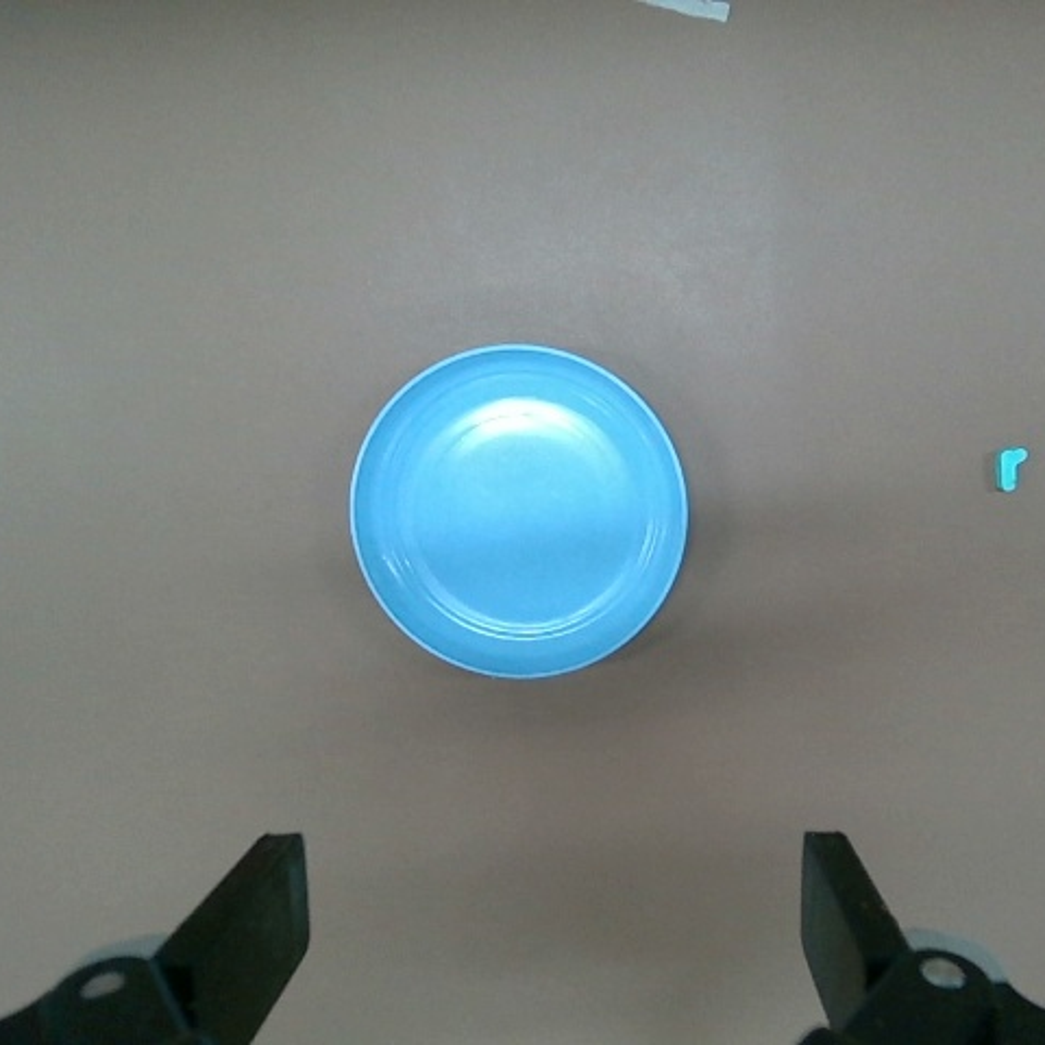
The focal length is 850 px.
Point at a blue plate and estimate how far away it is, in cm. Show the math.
Location: (517, 510)
Edge pixels: (349, 511), (689, 511)
Apparent size = 689 - 349 = 340 px
True size ~ 20.0 cm
Distance = focal length * true size / apparent size = 850 * 20.0 / 340 = 50.0 cm
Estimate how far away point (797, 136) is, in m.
0.485
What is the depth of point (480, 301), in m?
0.502
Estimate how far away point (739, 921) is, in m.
0.570
